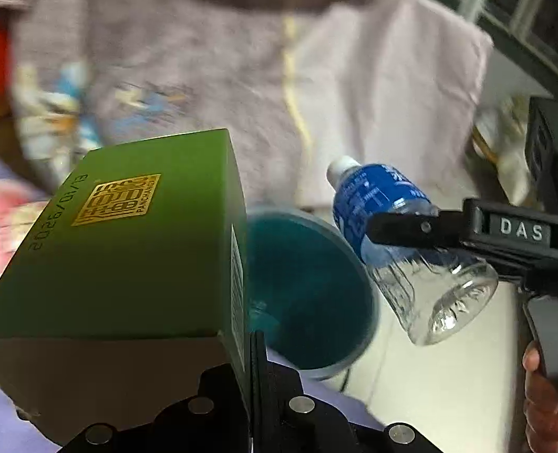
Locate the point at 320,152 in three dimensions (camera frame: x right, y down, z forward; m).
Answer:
(0.073, -0.130, 0.552)

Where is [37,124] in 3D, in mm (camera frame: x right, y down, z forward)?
(-363, -171, 376)

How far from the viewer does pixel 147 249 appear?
0.318 feet

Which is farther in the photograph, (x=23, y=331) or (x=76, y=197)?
(x=76, y=197)

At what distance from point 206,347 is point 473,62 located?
0.63 m

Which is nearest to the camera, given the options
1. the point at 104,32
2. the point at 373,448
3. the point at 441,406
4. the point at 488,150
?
the point at 373,448

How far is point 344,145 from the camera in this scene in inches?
22.55

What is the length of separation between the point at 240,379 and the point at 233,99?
1.558ft

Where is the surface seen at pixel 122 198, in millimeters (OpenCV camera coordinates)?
(-64, -13, 122)

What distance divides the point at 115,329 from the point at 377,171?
0.18m

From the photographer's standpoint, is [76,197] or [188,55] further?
[188,55]

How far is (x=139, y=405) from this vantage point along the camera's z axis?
0.271 feet

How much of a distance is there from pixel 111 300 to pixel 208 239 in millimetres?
36

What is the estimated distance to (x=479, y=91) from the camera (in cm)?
48.7

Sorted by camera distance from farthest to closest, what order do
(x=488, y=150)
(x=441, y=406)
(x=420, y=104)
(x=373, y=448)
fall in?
(x=488, y=150) > (x=441, y=406) > (x=420, y=104) > (x=373, y=448)

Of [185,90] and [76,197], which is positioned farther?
[185,90]

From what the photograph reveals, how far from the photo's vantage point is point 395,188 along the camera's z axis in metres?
0.19

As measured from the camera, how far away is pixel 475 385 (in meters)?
0.82

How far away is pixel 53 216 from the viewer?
0.11 meters

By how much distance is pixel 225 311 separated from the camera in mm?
80

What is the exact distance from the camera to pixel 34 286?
82mm

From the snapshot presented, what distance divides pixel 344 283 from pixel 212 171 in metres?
0.35

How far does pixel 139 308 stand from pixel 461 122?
657mm
